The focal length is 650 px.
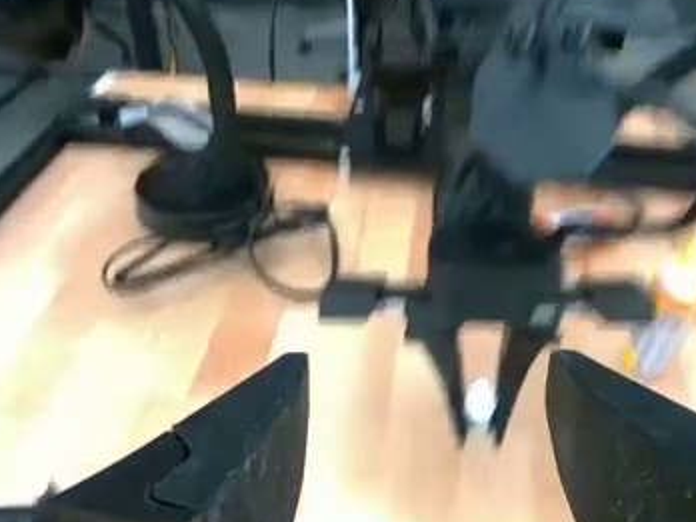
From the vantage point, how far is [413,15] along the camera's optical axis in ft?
1.186

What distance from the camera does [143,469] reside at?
0.065 m

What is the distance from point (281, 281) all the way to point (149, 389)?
0.463 feet

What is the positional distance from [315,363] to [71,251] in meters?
0.256

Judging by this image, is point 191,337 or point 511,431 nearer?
point 511,431

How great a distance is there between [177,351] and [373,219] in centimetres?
22.6

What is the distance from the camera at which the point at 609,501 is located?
0.269ft

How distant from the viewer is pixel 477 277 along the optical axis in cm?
31.3

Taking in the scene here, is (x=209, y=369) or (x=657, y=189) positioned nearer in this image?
(x=209, y=369)

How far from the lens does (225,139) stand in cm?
57.2

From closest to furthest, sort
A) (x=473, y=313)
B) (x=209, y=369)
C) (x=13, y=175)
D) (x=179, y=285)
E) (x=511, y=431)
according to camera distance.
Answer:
(x=473, y=313), (x=511, y=431), (x=209, y=369), (x=179, y=285), (x=13, y=175)

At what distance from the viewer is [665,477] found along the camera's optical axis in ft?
0.228

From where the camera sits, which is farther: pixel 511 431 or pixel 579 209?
pixel 579 209

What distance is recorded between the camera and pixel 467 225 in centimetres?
34.1

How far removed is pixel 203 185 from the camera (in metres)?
0.595

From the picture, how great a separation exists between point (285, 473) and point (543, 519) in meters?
0.346

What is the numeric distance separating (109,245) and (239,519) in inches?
22.03

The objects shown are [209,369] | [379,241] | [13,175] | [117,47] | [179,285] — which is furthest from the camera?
[117,47]

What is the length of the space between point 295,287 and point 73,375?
0.179 meters

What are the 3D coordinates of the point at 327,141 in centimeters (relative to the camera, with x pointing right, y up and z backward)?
(-2.2, 12.9, -70.0)

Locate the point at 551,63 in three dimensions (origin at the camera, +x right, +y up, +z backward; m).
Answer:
(0.087, 0.085, -0.276)

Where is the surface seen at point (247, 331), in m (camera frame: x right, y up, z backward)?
(-0.078, -0.054, -0.506)

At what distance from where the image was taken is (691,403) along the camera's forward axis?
1.473 ft
